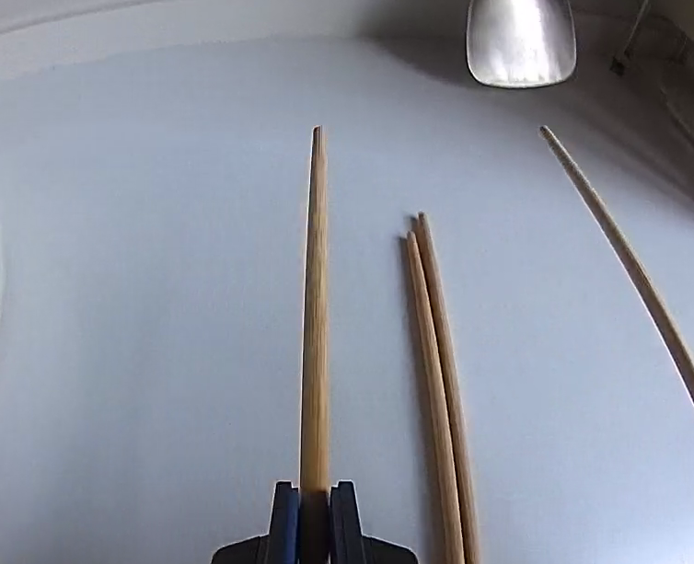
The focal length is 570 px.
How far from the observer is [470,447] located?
22.7 cm

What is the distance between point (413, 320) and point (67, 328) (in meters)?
0.161

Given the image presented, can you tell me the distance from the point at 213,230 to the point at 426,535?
177 mm

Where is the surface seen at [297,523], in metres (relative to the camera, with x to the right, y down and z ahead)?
(-0.010, 0.048, 0.105)

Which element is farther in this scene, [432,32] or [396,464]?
[432,32]

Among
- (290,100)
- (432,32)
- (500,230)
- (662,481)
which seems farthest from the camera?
(432,32)

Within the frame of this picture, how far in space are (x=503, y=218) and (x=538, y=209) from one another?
0.090 feet

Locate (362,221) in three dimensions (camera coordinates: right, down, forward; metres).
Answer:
(0.008, -0.032, 0.295)

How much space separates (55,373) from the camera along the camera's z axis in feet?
0.731

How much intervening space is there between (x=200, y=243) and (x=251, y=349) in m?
0.066

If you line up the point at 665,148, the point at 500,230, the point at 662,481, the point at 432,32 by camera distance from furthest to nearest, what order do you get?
the point at 432,32, the point at 665,148, the point at 500,230, the point at 662,481

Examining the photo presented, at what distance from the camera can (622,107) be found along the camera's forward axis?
16.38 inches

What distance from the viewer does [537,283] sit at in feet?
0.937

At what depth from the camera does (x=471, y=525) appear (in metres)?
0.201

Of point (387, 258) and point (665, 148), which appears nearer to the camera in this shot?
point (387, 258)

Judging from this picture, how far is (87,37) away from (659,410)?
0.437 m

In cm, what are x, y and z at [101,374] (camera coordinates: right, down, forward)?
(-10.6, 3.8, 22.6)

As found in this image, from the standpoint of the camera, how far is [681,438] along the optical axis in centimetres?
24.1

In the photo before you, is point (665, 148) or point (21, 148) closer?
point (21, 148)

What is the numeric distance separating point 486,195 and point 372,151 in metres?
0.071

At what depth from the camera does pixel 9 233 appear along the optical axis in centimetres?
26.7

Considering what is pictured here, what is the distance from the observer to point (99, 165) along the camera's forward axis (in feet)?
0.993

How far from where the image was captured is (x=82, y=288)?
25.1 centimetres
